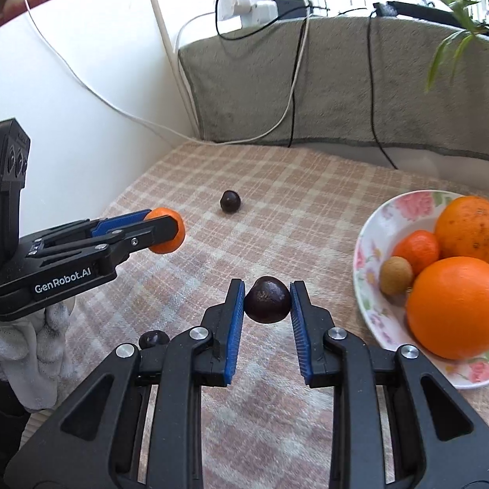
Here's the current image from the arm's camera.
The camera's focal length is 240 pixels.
### Which would a vertical shutter slit moving right-to-left across the frame expose first, the tangerine located at (418, 250) or the dark plum?
the tangerine

### To touch the tangerine located at (418, 250) and then the dark plum, should the gripper travel to the left or right?
left

### If you cut the photo in half but wanted to keep the part of the floral plate located at (364, 253), which half would you throw away, right or left?
left

### Which side of the frame, right or left, holds the floral plate located at (364, 253)?
right

